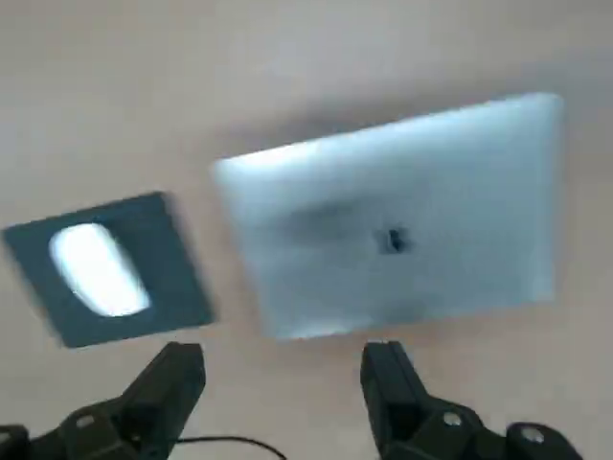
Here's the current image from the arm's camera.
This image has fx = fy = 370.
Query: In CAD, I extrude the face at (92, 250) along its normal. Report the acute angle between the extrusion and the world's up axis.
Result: About 3 degrees.
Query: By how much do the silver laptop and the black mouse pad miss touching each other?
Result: About 2in.
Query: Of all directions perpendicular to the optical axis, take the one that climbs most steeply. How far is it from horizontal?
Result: About 21 degrees.
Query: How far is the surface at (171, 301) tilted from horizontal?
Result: About 1 degree.
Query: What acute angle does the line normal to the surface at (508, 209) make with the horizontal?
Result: About 89 degrees.
